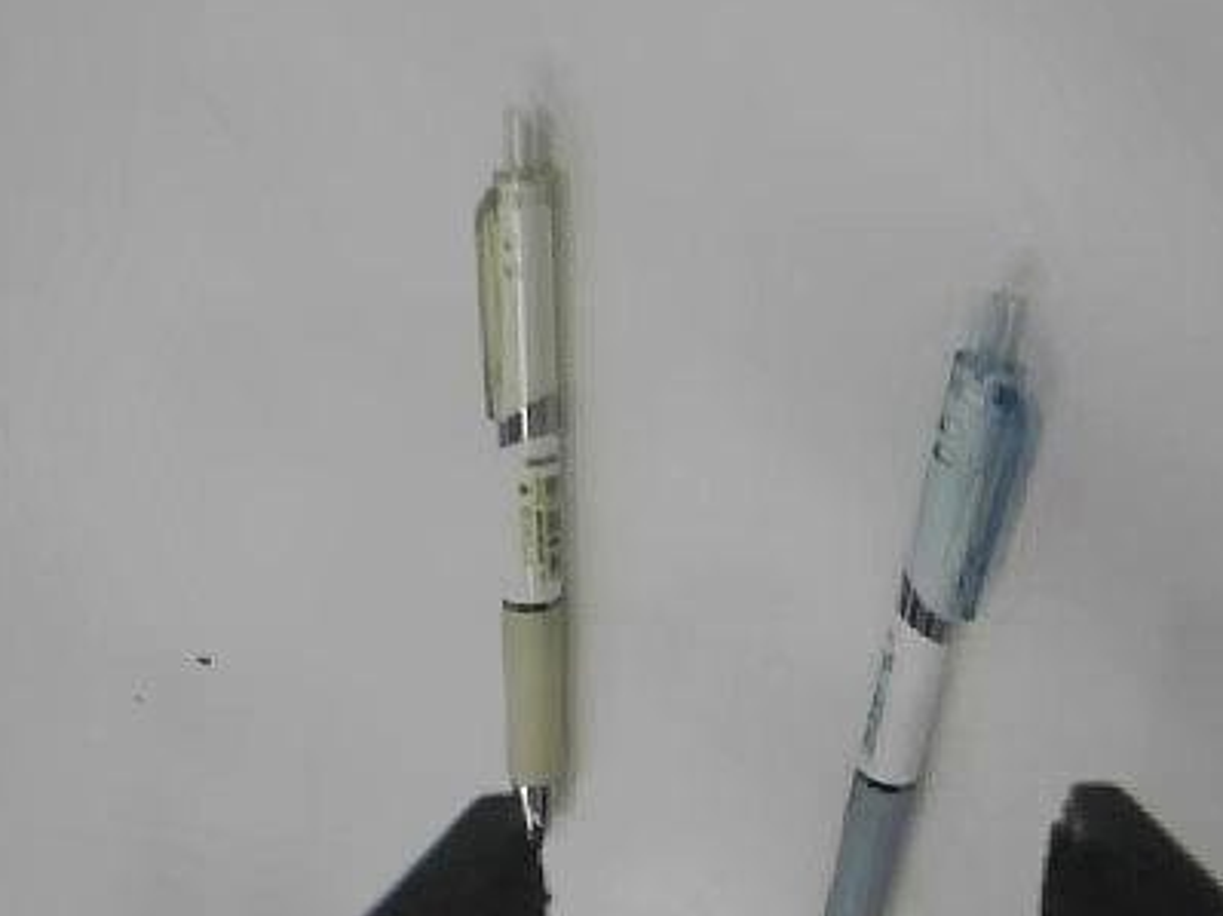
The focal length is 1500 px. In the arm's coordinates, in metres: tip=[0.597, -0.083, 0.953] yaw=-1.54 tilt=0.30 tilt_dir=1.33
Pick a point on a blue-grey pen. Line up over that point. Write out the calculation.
Blue-grey pen: pixel (982, 445)
Spot straight below the gripper: (1024, 361)
Error right in the image ~ -0.006 m
Error up in the image ~ -0.015 m
Image right, in the arm's axes = (cos(yaw), sin(yaw)) = (cos(-1.54), sin(-1.54)) = (0.031, -1.000)
Image up, in the arm's axes = (-sin(yaw), cos(yaw)) = (1.000, 0.031)
Move = error right * image right + error up * image up = -0.006 * (0.031, -1.000) + (-0.015) * (1.000, 0.031) = (-0.015, 0.006) m
New position = tip + move = (0.597, -0.083) + (-0.015, 0.006) = (0.582, -0.077) m
Distance to move = sqrt((-0.015)**2 + 0.006**2) = 0.016 m
Lined up to begin with (within 0.02 m)? 0.016 < 0.02, so yes
